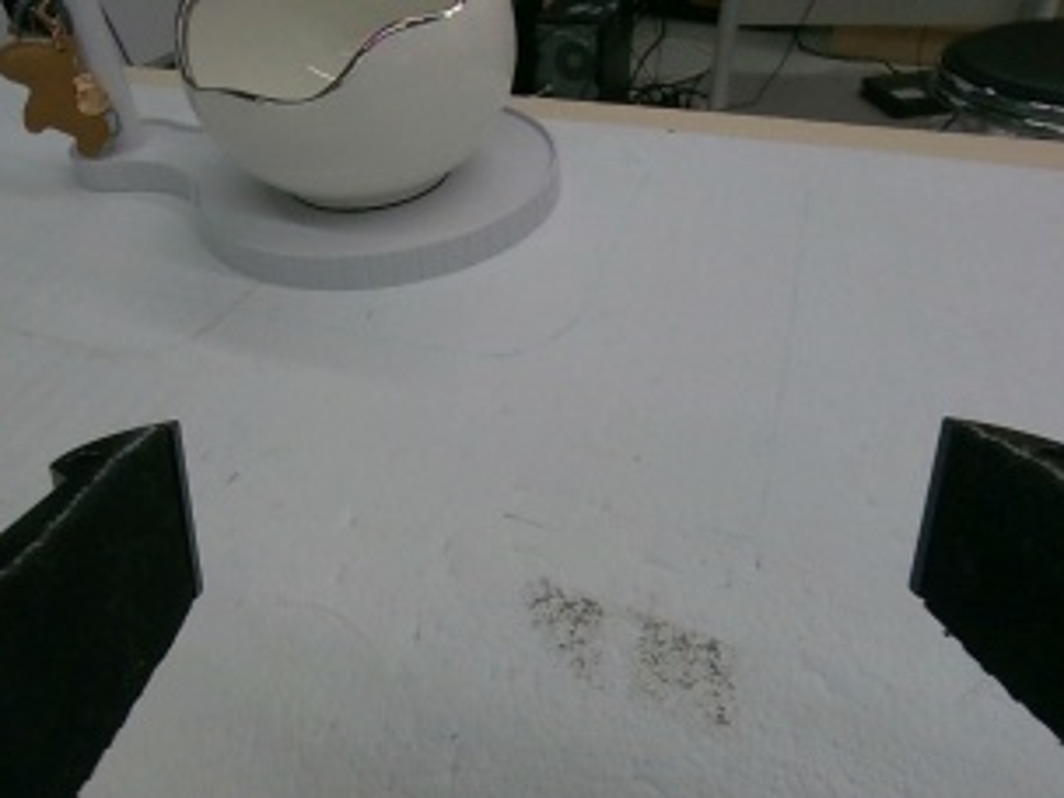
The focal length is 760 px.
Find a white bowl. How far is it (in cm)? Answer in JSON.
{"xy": [344, 89], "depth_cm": 25.7}
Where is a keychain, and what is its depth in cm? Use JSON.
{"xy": [68, 106], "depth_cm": 35.9}
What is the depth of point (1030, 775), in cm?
15.1
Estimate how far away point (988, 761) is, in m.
0.154
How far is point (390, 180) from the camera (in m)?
0.294
